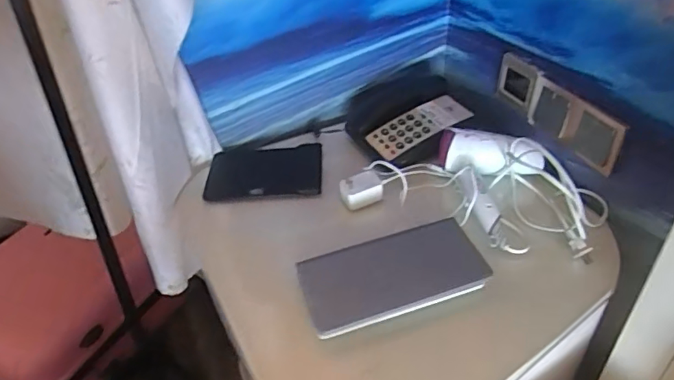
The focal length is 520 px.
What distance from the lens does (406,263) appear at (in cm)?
67.9

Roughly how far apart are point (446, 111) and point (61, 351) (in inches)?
35.16

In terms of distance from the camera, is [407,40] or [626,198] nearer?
[626,198]

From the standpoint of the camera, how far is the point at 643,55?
2.096 ft

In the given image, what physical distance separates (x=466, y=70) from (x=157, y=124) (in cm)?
59.0

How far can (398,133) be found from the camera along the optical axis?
0.902 metres

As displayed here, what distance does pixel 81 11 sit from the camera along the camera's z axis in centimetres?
61.6

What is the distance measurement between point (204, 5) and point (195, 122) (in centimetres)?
18.9

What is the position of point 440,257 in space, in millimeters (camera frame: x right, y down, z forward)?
(137, 89, 679)

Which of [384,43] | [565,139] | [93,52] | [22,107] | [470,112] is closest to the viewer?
[93,52]

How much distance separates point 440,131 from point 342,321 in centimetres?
39.4

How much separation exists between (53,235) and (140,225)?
0.580m

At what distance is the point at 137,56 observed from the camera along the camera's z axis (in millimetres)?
686

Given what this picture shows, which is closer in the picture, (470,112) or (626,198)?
(626,198)

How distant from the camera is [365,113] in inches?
41.44

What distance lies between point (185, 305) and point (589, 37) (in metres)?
1.098

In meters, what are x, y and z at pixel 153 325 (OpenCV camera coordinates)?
(-0.455, 0.339, 1.316)

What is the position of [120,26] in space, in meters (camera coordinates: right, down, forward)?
(-0.266, -0.201, 0.652)

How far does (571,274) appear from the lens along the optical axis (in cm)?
70.5

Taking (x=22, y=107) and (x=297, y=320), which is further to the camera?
(x=297, y=320)

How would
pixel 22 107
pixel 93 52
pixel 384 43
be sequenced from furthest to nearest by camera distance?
pixel 384 43 → pixel 22 107 → pixel 93 52

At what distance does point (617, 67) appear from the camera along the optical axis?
682mm

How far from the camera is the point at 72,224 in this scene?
84.8cm
